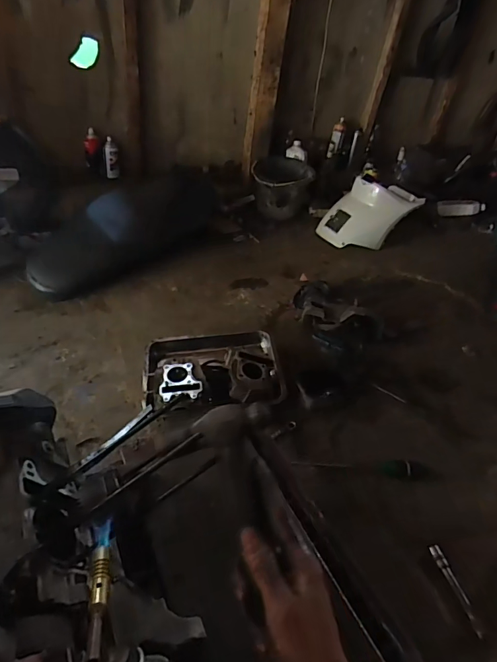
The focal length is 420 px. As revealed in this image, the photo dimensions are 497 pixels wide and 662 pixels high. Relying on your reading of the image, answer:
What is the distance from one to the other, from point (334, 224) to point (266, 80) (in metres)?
0.674

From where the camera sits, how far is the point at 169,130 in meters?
1.793

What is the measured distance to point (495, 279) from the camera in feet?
5.008

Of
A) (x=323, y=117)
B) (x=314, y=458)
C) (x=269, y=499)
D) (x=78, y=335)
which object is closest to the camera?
(x=269, y=499)

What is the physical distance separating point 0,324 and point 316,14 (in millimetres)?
1755

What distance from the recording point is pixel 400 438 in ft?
3.075

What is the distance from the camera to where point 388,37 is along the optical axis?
1952 millimetres

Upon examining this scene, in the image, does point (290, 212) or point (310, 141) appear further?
point (310, 141)

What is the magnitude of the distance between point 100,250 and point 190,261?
0.313 m

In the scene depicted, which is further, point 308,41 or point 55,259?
point 308,41

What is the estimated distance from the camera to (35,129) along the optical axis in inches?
59.76

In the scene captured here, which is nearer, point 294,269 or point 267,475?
point 267,475

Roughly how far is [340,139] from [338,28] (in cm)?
47.7

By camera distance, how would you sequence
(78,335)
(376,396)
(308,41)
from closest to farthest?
(376,396), (78,335), (308,41)

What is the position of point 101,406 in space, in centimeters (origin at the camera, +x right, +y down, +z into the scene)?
(-37.2, 19.2, 105.2)

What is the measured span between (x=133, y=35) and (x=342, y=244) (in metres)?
1.101

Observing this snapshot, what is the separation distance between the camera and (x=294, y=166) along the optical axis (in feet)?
6.457

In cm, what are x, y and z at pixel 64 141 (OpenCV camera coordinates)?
(-70.7, -73.0, 159.7)

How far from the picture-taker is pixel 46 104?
4.972 ft

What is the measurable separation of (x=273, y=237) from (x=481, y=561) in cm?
132.2

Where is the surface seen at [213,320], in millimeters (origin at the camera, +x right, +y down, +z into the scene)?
(-109, -32, 1306)

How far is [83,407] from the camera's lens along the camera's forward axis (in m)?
1.043

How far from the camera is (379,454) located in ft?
3.055
